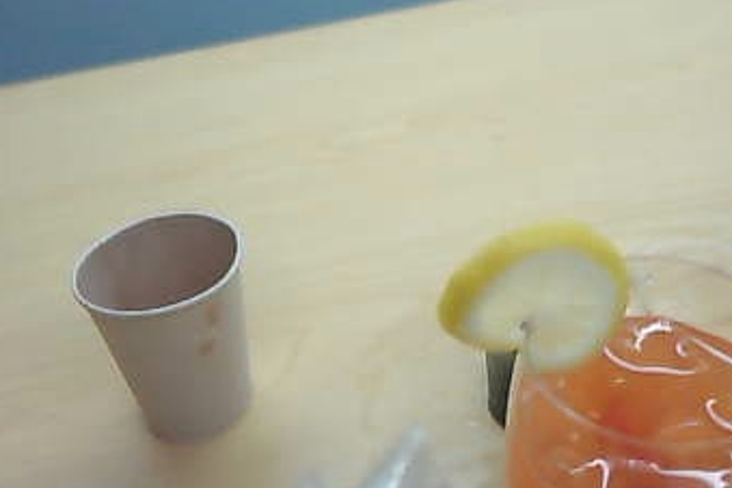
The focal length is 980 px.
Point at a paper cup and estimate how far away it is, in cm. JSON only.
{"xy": [169, 320], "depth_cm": 42.8}
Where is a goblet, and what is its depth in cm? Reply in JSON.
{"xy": [657, 486], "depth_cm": 22.5}
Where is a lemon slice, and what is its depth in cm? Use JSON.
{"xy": [536, 290], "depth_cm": 24.6}
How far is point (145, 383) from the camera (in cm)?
45.4
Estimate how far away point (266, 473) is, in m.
0.46
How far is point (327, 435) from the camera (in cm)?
47.8
